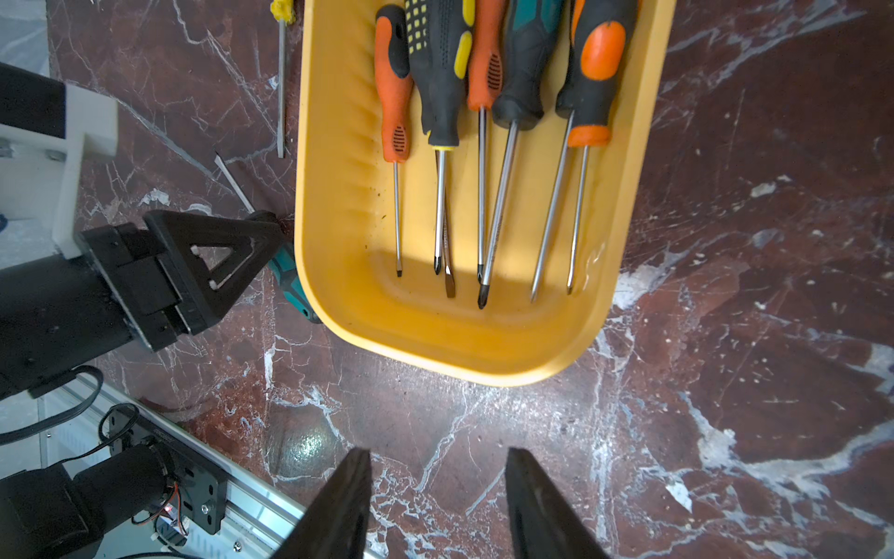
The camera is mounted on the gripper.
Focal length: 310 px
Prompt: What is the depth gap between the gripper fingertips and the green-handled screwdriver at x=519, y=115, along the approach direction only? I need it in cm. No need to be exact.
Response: 12cm

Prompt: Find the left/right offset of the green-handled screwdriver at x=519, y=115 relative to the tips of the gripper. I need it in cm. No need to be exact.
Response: right by 4cm

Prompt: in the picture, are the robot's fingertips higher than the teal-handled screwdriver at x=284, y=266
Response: no

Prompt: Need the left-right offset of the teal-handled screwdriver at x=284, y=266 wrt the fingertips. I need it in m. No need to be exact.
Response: left by 0.13m

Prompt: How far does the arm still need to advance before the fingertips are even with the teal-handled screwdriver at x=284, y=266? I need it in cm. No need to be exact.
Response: 17cm

